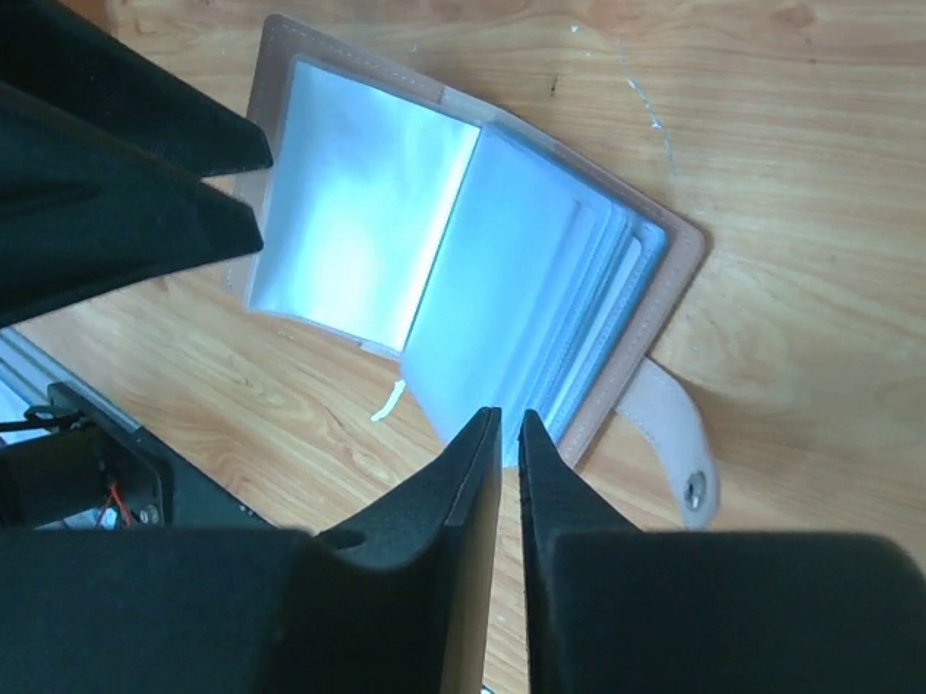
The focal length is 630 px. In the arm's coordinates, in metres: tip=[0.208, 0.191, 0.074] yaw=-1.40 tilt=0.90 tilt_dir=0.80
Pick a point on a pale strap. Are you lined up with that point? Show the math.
Pale strap: pixel (655, 404)
Spot straight below the gripper: (628, 374)
Gap right in the image ≈ 0.010 m
Gap up in the image ≈ -0.009 m
Image right, in the arm's axes = (cos(yaw), sin(yaw)) = (cos(-1.40), sin(-1.40)) = (0.170, -0.985)
Image up, in the arm's axes = (-sin(yaw), cos(yaw)) = (0.985, 0.170)
Move = gap right * image right + gap up * image up = 0.010 * (0.170, -0.985) + (-0.009) * (0.985, 0.170) = (-0.007, -0.011) m
Target = tip + move = (0.208, 0.191) + (-0.007, -0.011) = (0.201, 0.180) m
Distance to move = sqrt((-0.007)^2 + (-0.011)^2) = 0.013 m
Lined up (within 0.02 m)? 0.013 < 0.02, so yes
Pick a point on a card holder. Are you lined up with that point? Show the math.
Card holder: pixel (591, 375)
Spot straight below the gripper: (628, 374)
Gap right in the image ≈ -0.010 m
Gap up in the image ≈ -0.001 m
Image right, in the arm's axes = (cos(yaw), sin(yaw)) = (cos(-1.40), sin(-1.40)) = (0.170, -0.985)
Image up, in the arm's axes = (-sin(yaw), cos(yaw)) = (0.985, 0.170)
Move = gap right * image right + gap up * image up = -0.010 * (0.170, -0.985) + (-0.001) * (0.985, 0.170) = (-0.003, 0.010) m
Target = tip + move = (0.208, 0.191) + (-0.003, 0.010) = (0.205, 0.201) m
Distance to move = sqrt((-0.003)^2 + 0.010^2) = 0.010 m
Lined up (within 0.02 m)? 0.010 < 0.02, so yes
